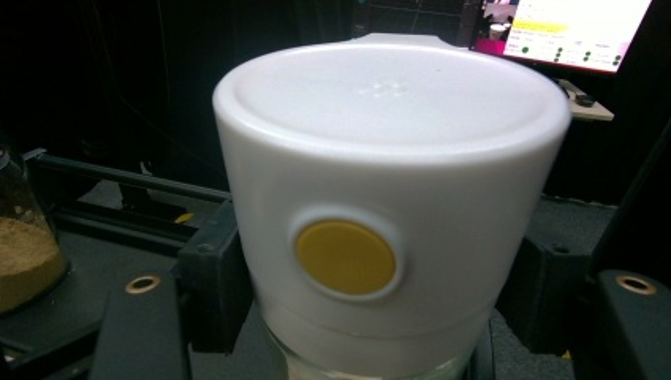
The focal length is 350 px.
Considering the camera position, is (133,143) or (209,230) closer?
(209,230)

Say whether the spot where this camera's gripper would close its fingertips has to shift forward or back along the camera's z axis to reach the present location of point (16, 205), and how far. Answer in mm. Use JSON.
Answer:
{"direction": "forward", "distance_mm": 53}

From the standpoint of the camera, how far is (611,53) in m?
1.34

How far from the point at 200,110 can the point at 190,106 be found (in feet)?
0.15

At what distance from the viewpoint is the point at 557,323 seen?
73 millimetres

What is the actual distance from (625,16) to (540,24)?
0.903ft

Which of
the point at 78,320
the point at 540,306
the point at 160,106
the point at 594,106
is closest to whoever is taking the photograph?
the point at 540,306

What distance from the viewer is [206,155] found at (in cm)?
174.9

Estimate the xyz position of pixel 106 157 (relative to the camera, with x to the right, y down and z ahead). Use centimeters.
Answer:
(-99.8, -14.1, 149.5)

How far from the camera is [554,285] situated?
7.0 cm

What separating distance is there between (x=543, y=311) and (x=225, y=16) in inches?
65.80

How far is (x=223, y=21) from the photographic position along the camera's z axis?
1472mm

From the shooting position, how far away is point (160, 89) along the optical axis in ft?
5.15

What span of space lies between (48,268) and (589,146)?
2293 millimetres

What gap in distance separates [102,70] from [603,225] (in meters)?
2.51

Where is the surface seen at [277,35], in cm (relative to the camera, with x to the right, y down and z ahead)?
(-28.9, -77.8, 173.2)

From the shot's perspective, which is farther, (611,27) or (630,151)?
(630,151)

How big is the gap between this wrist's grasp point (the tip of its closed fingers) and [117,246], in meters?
0.18

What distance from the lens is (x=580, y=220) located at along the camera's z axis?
188.2 centimetres

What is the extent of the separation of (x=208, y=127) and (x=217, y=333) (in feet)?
5.67

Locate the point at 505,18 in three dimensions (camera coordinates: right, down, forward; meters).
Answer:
(0.735, -0.739, 1.471)

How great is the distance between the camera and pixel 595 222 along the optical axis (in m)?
1.88

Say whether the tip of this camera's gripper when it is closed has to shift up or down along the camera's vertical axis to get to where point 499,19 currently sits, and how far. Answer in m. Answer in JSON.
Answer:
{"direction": "up", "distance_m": 0.744}

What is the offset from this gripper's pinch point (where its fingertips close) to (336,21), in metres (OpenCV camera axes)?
(-0.002, -0.871, 1.649)

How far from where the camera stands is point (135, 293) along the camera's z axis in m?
0.06

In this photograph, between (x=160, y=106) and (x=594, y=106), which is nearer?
(x=594, y=106)

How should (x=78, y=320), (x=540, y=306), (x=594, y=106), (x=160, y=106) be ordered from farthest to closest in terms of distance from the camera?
(x=160, y=106)
(x=594, y=106)
(x=78, y=320)
(x=540, y=306)
